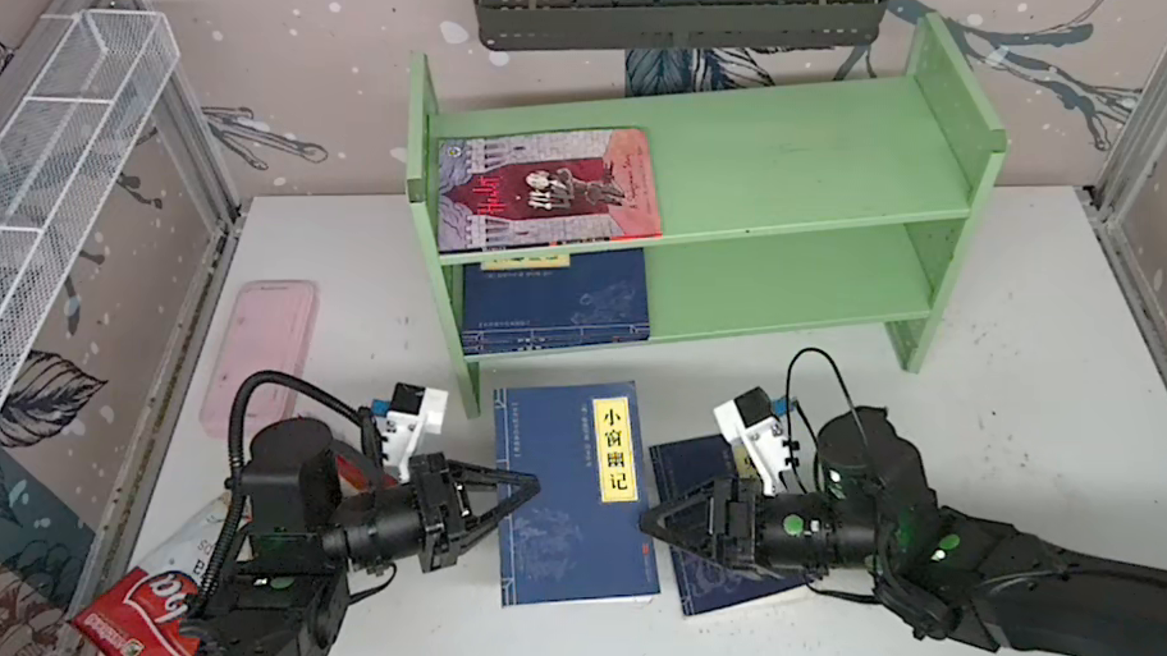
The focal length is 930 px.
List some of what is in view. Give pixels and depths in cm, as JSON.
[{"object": "pink Hamlet book", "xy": [500, 189], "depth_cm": 84.2}, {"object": "white wire mesh basket", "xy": [0, 234], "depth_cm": 77.6}, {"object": "green wooden shelf", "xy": [814, 202], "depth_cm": 86.1}]
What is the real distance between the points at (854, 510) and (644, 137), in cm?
40.7
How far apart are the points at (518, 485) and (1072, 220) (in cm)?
85.7
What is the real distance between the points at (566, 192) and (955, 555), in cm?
44.0
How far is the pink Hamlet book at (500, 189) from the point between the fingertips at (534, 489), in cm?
26.7
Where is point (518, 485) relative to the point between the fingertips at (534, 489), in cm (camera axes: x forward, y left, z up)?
-1.0, 1.2, 0.5
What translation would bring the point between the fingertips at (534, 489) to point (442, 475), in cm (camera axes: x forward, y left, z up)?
-5.2, 6.7, 2.3
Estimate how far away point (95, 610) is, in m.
0.854
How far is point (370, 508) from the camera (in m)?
0.710
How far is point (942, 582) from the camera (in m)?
0.628
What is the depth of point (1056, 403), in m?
1.028
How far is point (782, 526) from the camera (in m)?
0.711
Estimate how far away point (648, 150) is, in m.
0.881
